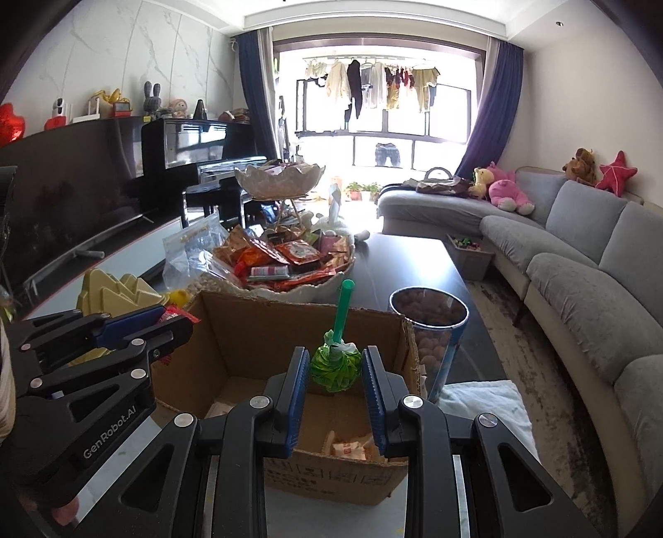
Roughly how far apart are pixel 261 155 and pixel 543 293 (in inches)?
103.06

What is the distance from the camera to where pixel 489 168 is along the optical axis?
6.373ft

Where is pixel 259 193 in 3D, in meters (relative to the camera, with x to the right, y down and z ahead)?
(-0.148, -0.179, 0.463)

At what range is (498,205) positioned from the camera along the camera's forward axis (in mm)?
1658

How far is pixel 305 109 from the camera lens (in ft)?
11.010

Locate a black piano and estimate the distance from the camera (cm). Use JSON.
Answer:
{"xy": [199, 145], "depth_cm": 161.1}

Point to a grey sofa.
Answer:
[580, 248]

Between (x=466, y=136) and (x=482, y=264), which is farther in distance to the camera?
(x=466, y=136)

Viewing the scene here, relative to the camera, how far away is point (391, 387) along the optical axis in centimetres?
8.6

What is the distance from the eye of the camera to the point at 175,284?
0.428 metres

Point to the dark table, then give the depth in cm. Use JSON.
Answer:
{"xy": [414, 261], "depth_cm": 73.5}

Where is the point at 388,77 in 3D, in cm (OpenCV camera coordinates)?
(65.3, -254.0, 230.8)

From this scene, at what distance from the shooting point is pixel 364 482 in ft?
0.435

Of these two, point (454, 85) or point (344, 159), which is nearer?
point (454, 85)

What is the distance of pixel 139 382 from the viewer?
2.83 inches

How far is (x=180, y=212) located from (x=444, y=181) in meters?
2.066

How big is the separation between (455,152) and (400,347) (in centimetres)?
391.9

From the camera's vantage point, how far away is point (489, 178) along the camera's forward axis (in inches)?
73.79

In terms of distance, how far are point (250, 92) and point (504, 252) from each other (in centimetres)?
269.3

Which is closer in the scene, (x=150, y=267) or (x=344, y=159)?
(x=150, y=267)
